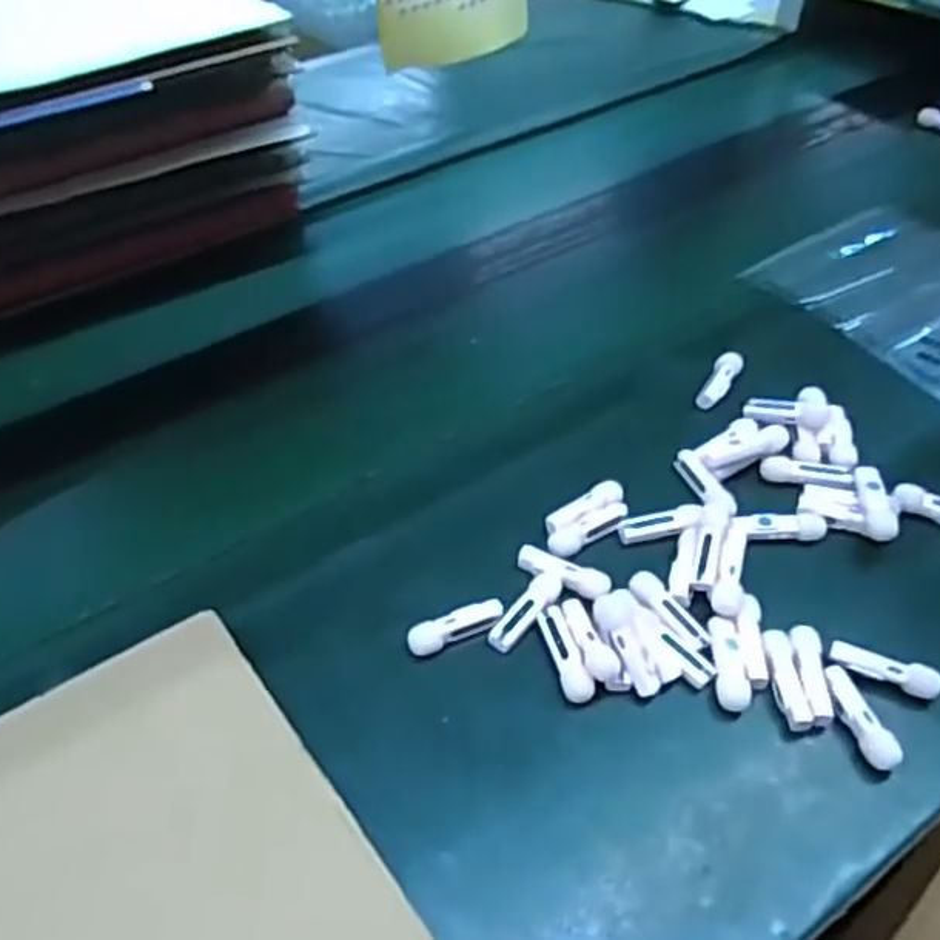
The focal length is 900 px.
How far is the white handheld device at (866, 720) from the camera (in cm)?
54.6
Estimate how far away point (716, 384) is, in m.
0.747
